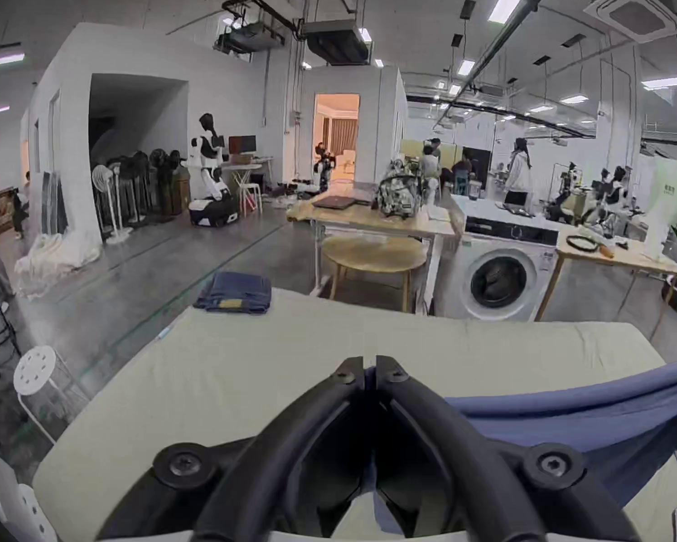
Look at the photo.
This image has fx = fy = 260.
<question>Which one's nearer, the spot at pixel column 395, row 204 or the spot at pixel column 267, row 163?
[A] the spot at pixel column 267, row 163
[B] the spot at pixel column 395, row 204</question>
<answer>B</answer>
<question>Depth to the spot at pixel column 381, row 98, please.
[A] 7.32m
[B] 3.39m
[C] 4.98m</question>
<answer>C</answer>
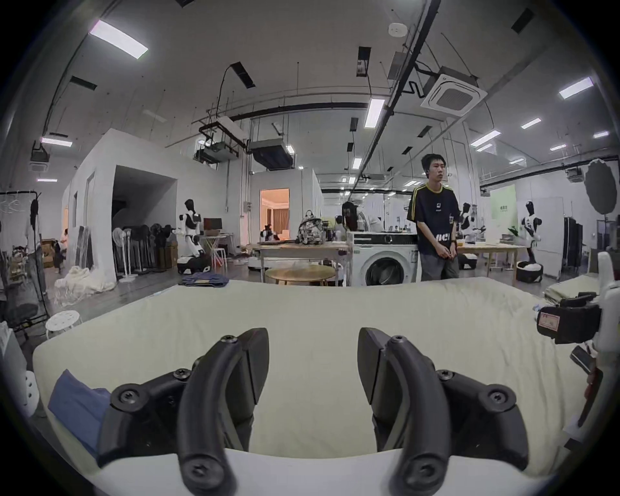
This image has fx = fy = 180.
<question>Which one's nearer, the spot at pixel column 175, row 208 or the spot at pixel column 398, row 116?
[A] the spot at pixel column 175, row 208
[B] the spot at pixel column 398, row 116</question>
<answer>A</answer>
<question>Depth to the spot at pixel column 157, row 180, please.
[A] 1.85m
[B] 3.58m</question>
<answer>B</answer>
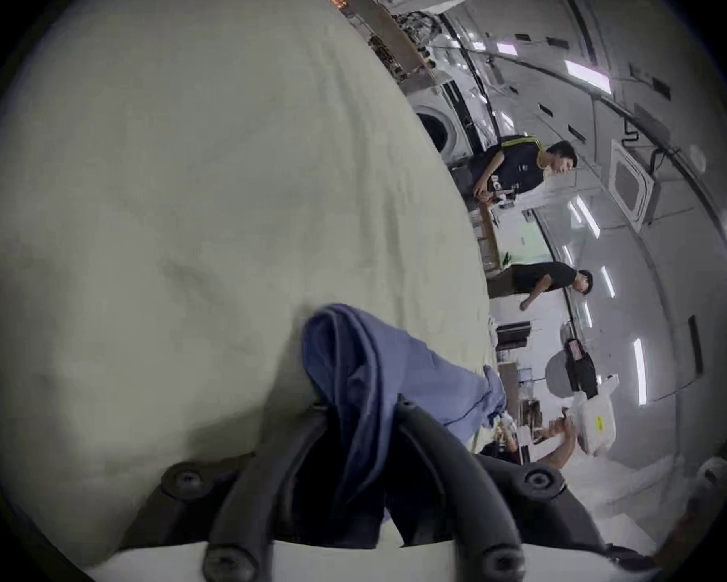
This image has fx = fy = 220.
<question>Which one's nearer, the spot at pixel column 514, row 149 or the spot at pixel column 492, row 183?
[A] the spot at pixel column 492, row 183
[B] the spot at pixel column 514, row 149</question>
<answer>B</answer>
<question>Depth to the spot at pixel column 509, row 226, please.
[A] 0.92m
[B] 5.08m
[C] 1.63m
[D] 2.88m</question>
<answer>B</answer>
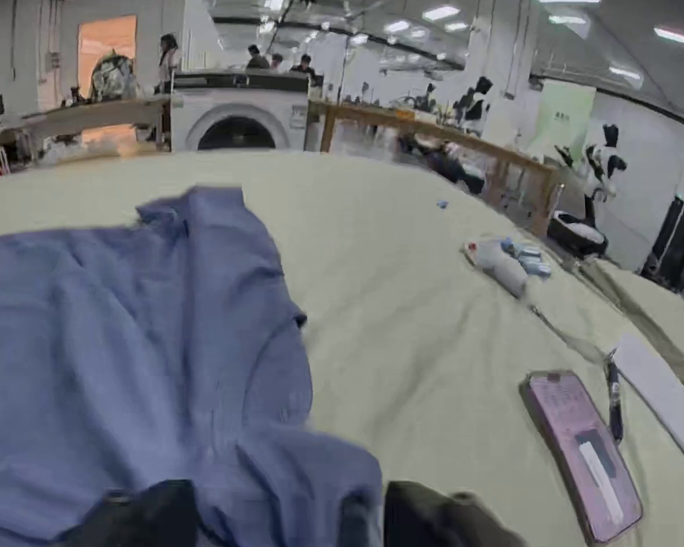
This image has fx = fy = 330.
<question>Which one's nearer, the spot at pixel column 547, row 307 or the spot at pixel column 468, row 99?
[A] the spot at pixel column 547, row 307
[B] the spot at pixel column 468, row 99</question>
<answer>A</answer>
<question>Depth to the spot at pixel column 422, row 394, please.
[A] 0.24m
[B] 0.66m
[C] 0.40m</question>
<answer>A</answer>
